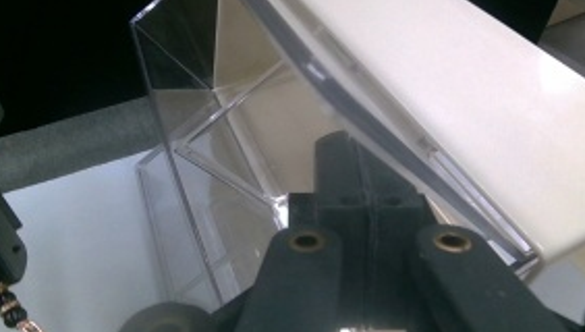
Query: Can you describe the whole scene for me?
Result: A dark gripper reaches in from the bottom of the picture toward a clear, straight-edged plastic container. A smooth cream-white surface fills the upper right, while a pale surface and a dark area are on the left.
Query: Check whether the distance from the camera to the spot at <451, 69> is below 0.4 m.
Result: yes
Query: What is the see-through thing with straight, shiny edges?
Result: It looks like a clear plastic box or case.
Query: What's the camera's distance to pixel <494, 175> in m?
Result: 0.124 m
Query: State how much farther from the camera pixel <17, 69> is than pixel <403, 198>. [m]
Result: 1.191 m
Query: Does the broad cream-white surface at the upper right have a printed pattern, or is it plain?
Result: Plain, with no printed pattern
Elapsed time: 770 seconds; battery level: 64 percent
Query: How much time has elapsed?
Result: The elapsed time is 770 seconds.
